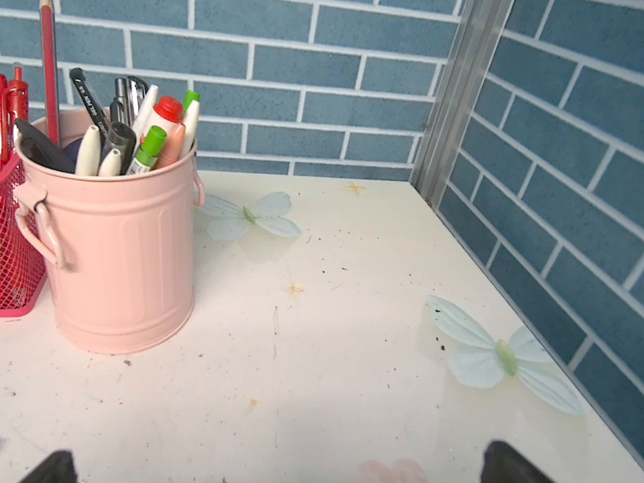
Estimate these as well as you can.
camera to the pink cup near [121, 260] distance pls about 21.1 cm
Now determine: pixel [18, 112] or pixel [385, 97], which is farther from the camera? pixel [385, 97]
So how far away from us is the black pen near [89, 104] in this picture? about 22.5 cm
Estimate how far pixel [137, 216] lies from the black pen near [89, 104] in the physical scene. about 8.0 cm
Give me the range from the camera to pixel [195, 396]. about 23.9 cm
